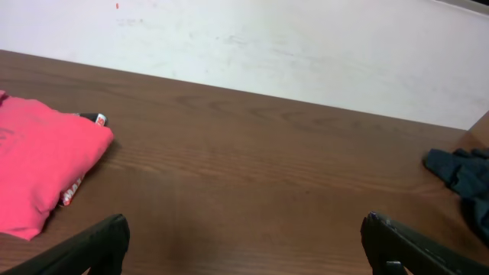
State the distance between the gripper fingertips and the T-shirt at column 38, row 165. No need to be exact. -> 14 in
